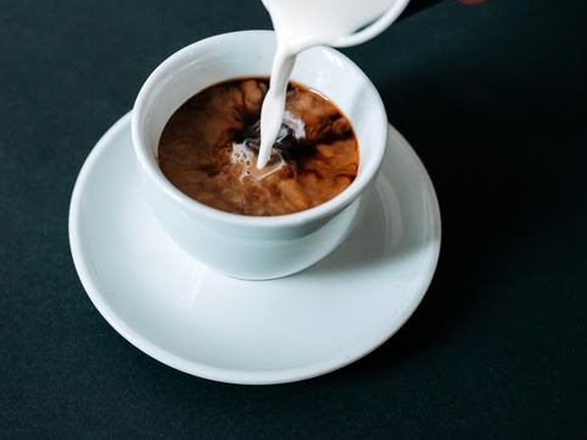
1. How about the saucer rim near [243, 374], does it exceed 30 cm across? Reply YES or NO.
NO
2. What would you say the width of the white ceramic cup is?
Approximately 9 cm.
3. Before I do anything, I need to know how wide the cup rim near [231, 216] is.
Around 9 cm across.
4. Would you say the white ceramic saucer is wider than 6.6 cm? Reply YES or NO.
YES
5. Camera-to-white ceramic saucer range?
The depth is 50 cm.
